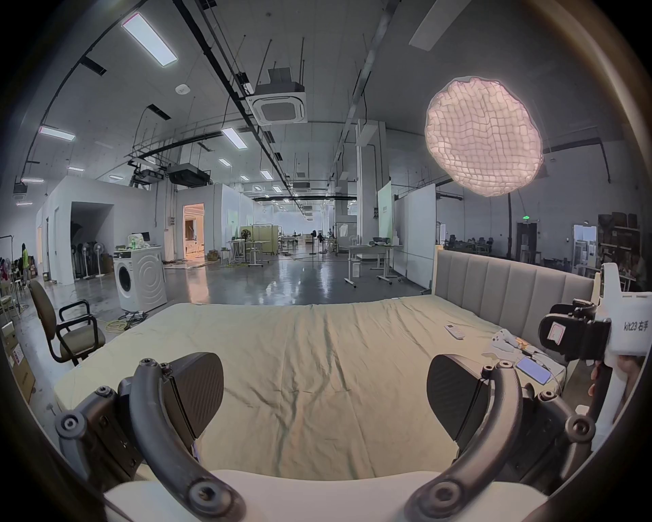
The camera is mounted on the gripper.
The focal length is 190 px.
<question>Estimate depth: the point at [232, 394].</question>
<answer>17.7 inches</answer>
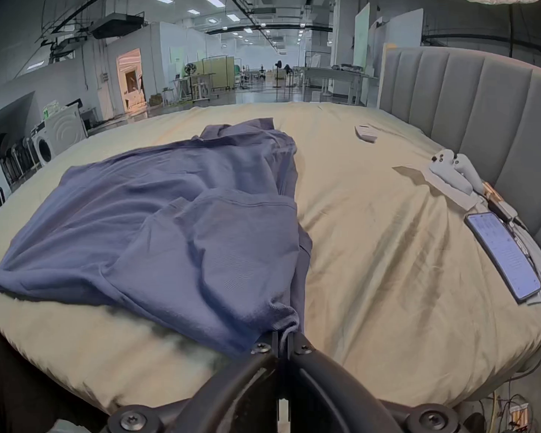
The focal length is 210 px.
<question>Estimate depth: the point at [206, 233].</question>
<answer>7.2 inches</answer>
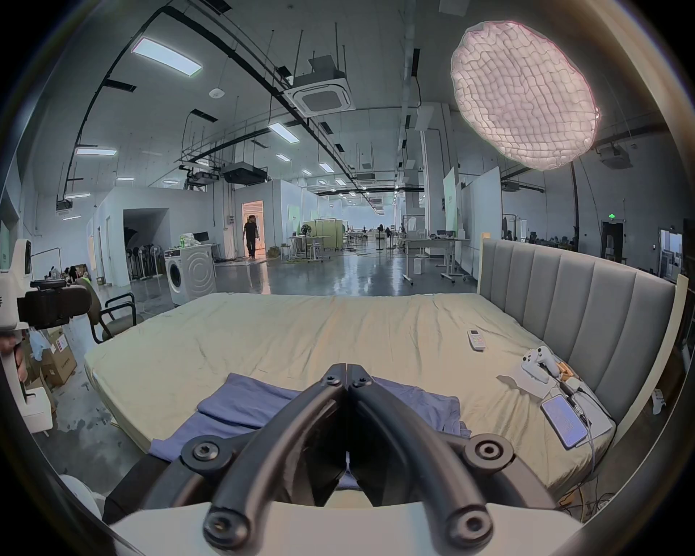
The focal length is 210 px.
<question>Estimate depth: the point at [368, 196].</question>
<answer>287.1 inches</answer>
